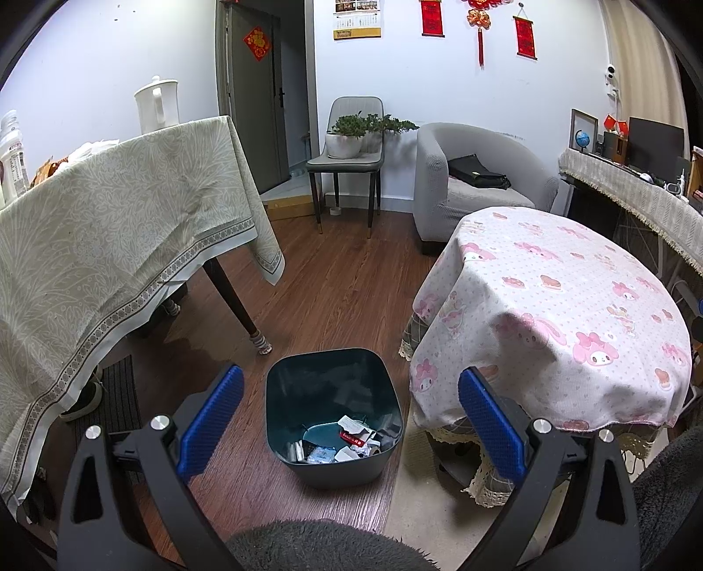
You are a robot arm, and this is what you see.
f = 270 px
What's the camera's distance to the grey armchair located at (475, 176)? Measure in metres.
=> 1.179 m
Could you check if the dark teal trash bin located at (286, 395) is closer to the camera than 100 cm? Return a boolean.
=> true
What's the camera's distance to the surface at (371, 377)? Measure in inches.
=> 21.4 in
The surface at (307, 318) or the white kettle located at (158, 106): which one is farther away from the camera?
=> the surface at (307, 318)
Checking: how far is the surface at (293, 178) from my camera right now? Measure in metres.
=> 2.829 m
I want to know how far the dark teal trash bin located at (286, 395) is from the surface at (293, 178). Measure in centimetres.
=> 278.1 cm
